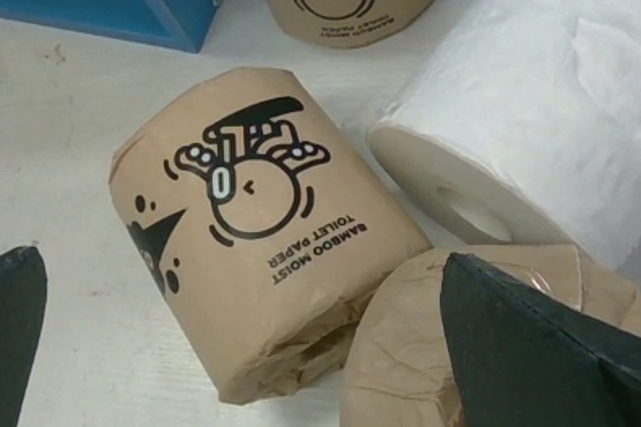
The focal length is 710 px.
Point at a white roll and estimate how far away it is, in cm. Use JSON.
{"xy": [539, 137], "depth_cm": 24.0}
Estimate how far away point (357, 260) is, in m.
0.257
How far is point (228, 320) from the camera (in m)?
0.264
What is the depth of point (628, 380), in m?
0.078
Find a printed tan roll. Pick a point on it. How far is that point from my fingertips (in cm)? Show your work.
Where the fingertips would meet: at (240, 262), depth: about 14.9 cm
Printed tan roll: at (271, 229), depth: about 26.5 cm
Ahead = object depth - fingertip depth = 26.5 - 14.9 = 11.6 cm
Right of the fingertips: about 1.0 cm
Down from the fingertips: about 0.2 cm
Straight-line distance = sqrt(ahead^2 + right^2 + down^2) = sqrt(11.6^2 + 1.0^2 + 0.2^2) = 11.6 cm
